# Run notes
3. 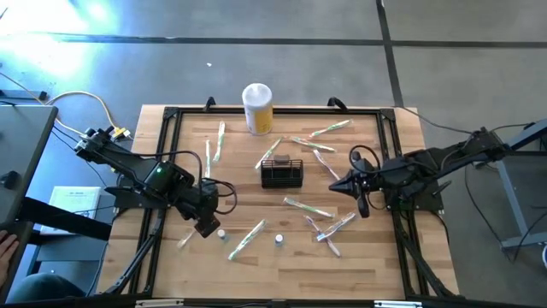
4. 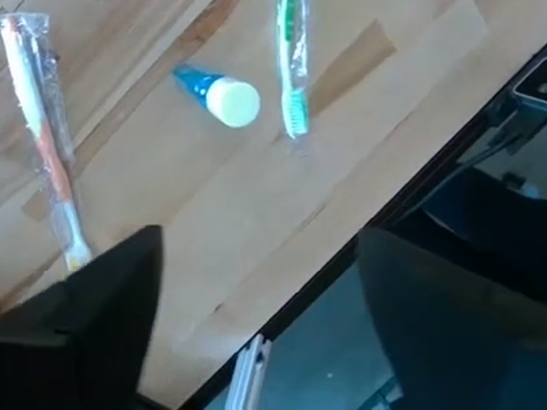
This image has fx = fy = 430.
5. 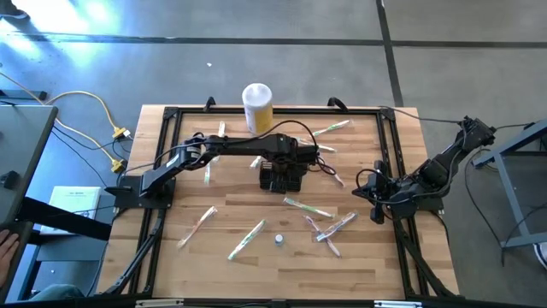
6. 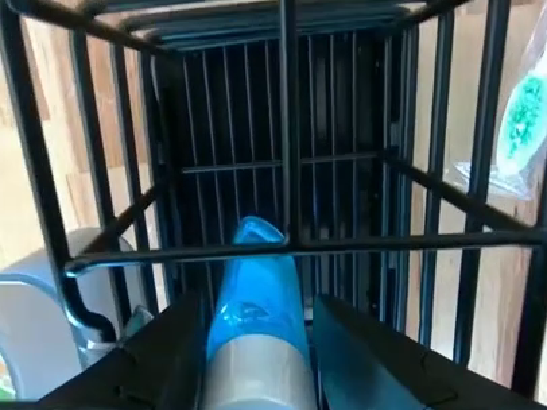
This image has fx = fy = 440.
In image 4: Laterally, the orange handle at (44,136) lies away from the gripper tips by 12 cm left.
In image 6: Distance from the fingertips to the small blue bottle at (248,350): 3 cm.
